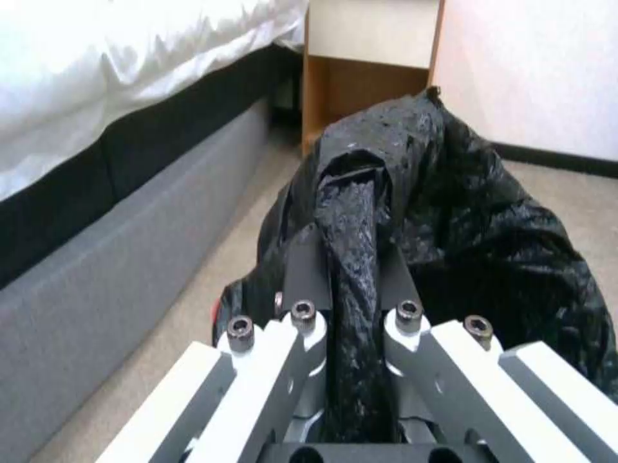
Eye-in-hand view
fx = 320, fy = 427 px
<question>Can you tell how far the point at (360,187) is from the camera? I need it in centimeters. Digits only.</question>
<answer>10.8</answer>
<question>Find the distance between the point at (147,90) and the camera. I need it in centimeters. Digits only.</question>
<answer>46.4</answer>
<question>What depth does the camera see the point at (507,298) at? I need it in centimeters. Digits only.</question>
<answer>23.4</answer>
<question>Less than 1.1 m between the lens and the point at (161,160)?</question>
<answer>Yes</answer>
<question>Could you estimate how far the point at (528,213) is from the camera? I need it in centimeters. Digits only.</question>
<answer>21.8</answer>
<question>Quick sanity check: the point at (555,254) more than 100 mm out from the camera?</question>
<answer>Yes</answer>
